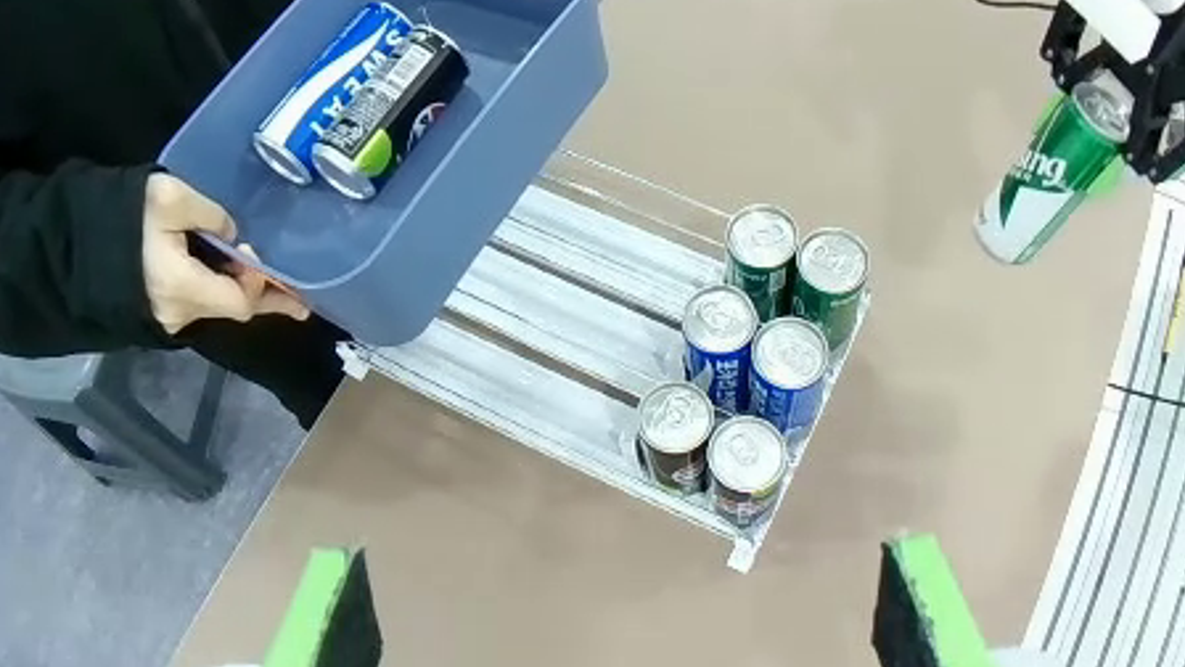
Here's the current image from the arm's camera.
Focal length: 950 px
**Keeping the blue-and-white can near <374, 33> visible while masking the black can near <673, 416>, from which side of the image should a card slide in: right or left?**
right

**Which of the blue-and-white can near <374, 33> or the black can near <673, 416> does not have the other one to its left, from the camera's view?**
the blue-and-white can

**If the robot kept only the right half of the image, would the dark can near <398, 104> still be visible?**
no

